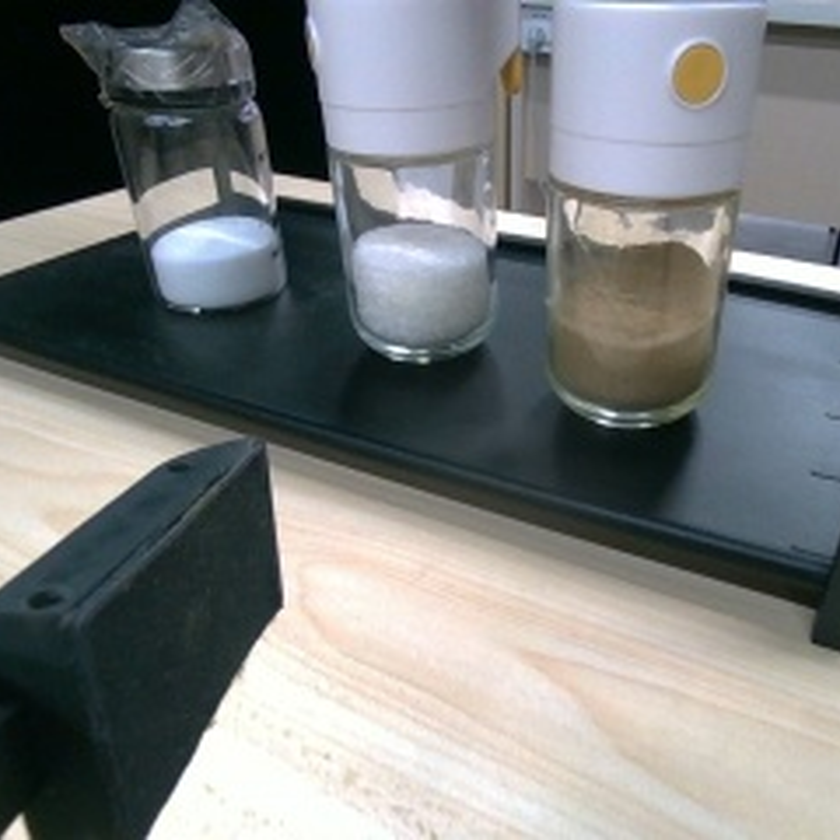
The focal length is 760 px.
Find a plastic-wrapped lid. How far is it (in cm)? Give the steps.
Location: (187, 57)
Endpoints: (83, 53), (247, 43)
Size in pixels = √((247 - 83)² + (53 - 43)²) = 164 px
Actual size ≈ 6.0 cm
Depth = focal length · actual size / size in pixels = 760 · 6.0 / 164 = 27.8 cm
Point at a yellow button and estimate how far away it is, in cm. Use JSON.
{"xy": [698, 78], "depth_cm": 19.7}
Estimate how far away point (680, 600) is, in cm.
21.1
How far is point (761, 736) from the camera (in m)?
0.175
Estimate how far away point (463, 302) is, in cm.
28.7
